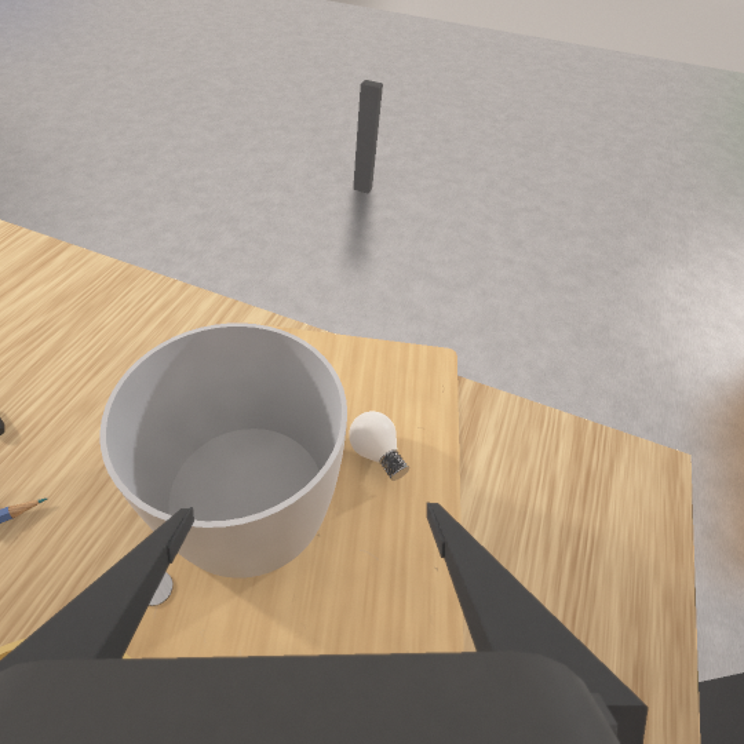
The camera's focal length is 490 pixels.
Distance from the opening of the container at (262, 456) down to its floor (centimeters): 11
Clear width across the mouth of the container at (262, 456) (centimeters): 13
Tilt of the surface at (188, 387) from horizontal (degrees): 87
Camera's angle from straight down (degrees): 39
